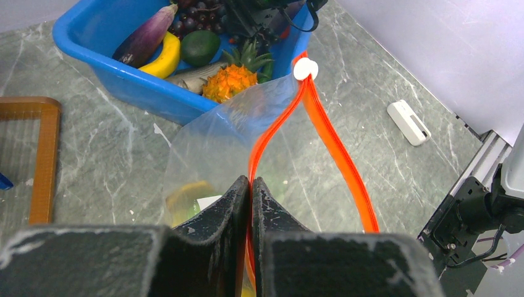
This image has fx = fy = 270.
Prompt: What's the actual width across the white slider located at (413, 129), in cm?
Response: 4.6cm.

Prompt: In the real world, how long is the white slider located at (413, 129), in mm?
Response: 103mm.

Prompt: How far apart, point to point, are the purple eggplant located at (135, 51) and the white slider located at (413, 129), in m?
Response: 0.551m.

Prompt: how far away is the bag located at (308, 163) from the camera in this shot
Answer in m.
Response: 0.482m.

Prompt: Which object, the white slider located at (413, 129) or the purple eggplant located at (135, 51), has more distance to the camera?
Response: The white slider.

